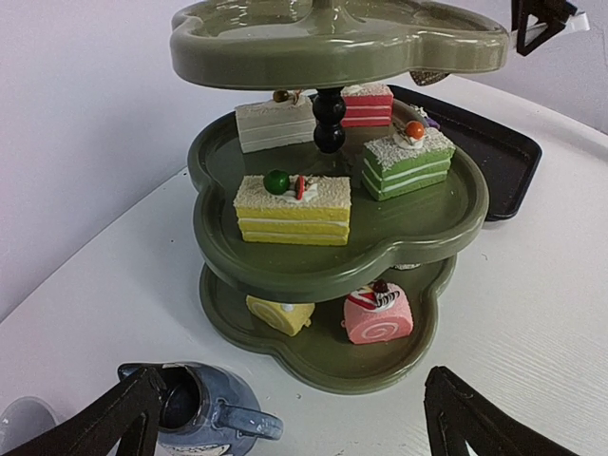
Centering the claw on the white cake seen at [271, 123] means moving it 2.0 centimetres to the left and 4.9 centimetres up.
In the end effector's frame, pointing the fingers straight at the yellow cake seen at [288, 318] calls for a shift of 0.6 centimetres to the left and 9.9 centimetres down.
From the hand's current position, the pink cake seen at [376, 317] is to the right.
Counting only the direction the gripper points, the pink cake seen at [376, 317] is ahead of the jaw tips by 13.2 centimetres.
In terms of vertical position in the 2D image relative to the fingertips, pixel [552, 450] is further down.
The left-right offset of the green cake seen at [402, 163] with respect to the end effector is 6.9 centimetres to the right.
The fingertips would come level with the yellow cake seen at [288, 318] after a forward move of 14.5 centimetres.
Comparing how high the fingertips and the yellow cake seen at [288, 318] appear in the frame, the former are lower.
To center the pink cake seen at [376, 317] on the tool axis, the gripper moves 6.6 centimetres to the right and 8.9 centimetres down.
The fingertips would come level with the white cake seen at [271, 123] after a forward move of 21.6 centimetres.
